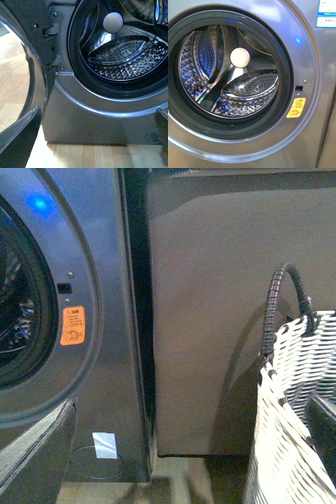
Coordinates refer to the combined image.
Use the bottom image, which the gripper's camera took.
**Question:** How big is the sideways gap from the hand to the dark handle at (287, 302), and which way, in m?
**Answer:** 0.165 m right.

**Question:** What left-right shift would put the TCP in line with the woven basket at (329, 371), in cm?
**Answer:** I'd say 25.0 cm right.

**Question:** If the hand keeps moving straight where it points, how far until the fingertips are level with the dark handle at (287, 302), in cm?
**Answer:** Something like 28.3 cm.

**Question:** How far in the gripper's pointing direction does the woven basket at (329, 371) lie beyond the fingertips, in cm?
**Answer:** 27.0 cm.

